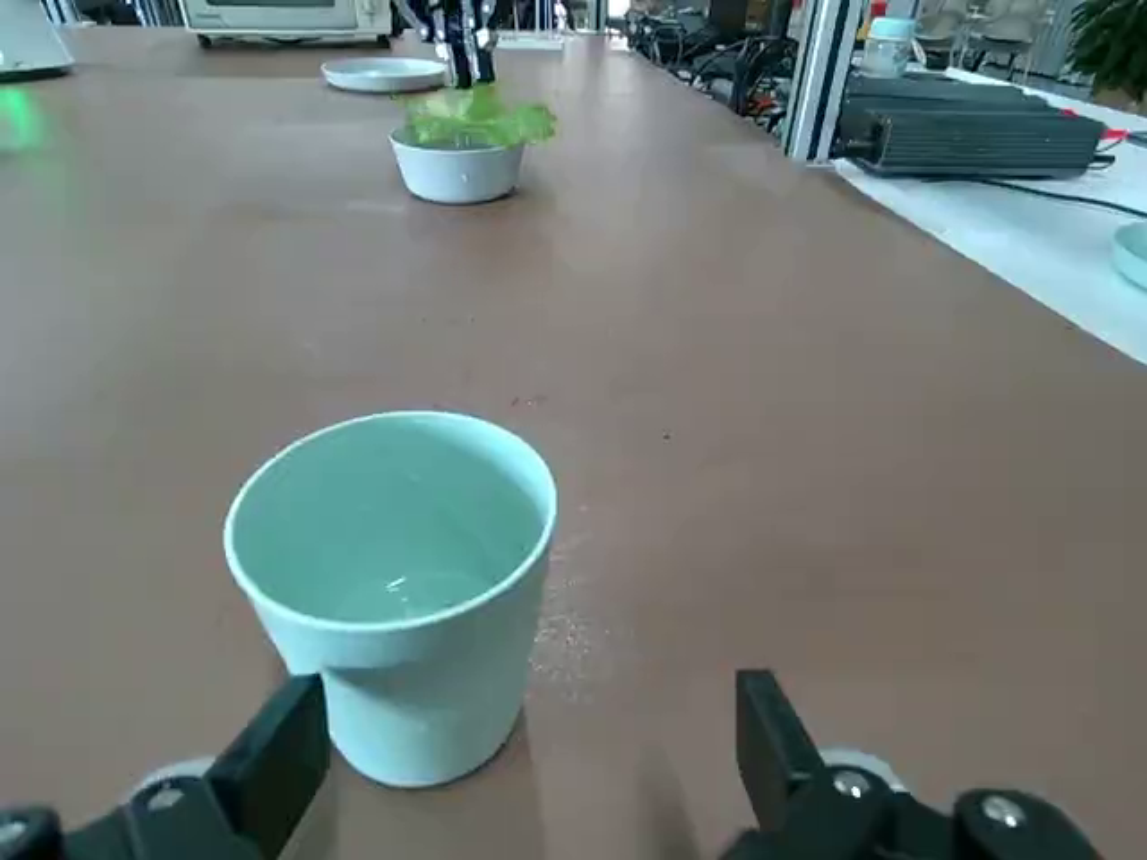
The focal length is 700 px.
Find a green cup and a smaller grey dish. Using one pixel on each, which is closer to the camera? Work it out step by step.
Green cup: pixel (386, 556), depth ≈ 21.8 cm
Smaller grey dish: pixel (457, 178), depth ≈ 57.5 cm
Depths: 21.8 < 57.5
Closer: green cup
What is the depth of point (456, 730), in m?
0.172
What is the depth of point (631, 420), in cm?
34.4
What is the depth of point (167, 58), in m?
1.156
